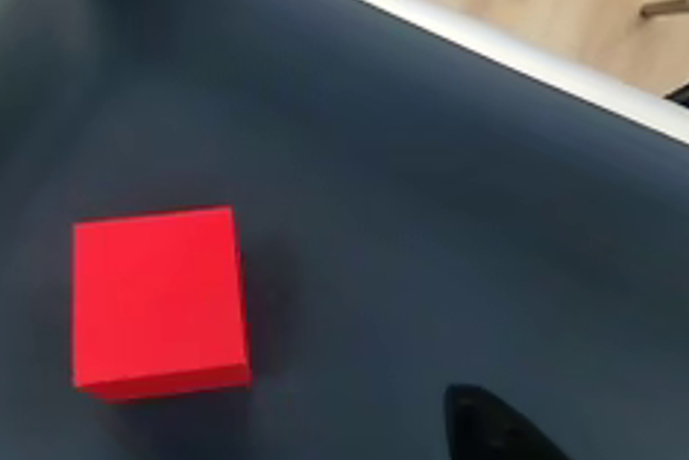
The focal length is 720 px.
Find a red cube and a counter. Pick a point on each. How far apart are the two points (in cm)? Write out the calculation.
Red cube: at (162, 303), depth ≈ 12.9 cm
Counter: at (631, 326), depth ≈ 15.5 cm
Difference in the image plane ≈ 9.5 cm
Depth difference = 15.5 − 12.9 = 2.6 cm
Straight-line distance = √(difference in the image plane² + depth difference²) = √(9.5² + 2.6²) = 9.8 cm
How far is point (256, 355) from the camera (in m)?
0.152
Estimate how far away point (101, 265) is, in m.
0.131
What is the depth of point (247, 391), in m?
0.150
